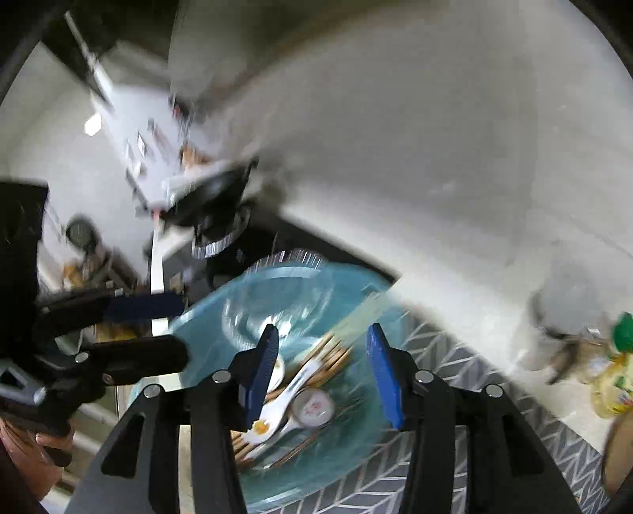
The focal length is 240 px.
pixel of the grey herringbone mat ... (447,363)
viewer distance to the point at (469,311) (centimetres) ... 29.8
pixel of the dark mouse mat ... dark mouse mat not visible
larger camera distance the point at (167,288) or the point at (339,427) ... point at (167,288)
